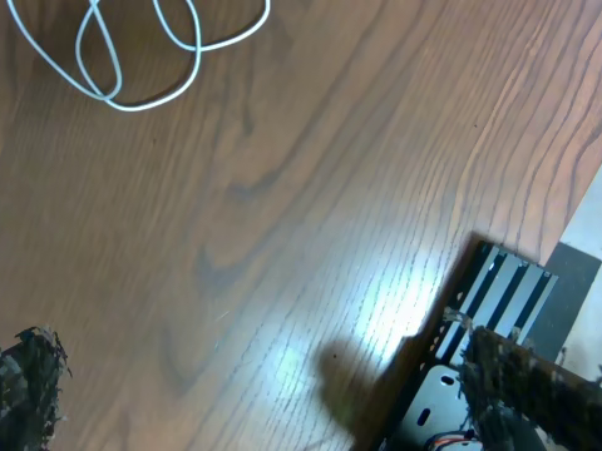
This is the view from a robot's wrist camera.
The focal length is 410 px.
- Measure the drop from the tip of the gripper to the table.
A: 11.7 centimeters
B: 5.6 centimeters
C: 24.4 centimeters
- C
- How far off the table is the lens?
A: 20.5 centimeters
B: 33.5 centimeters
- B
